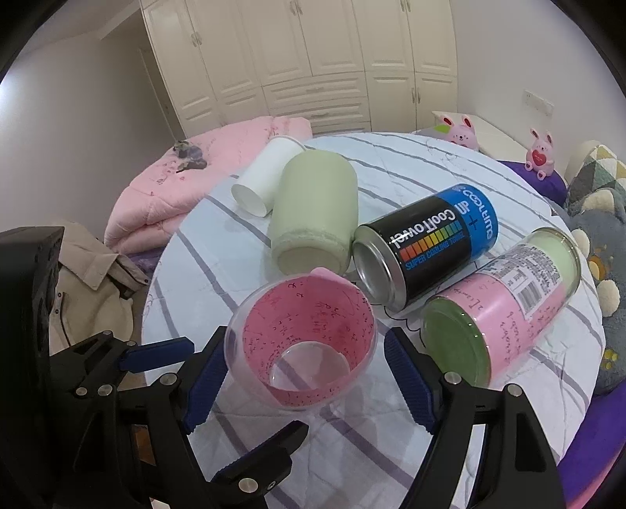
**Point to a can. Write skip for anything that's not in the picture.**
[426, 243]

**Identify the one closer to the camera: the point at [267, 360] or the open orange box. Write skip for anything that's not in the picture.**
skip

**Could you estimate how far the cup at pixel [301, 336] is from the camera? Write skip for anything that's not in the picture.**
15.7cm

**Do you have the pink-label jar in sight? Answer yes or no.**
yes

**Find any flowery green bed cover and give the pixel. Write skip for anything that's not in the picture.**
skip

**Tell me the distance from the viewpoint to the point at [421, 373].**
7.5cm

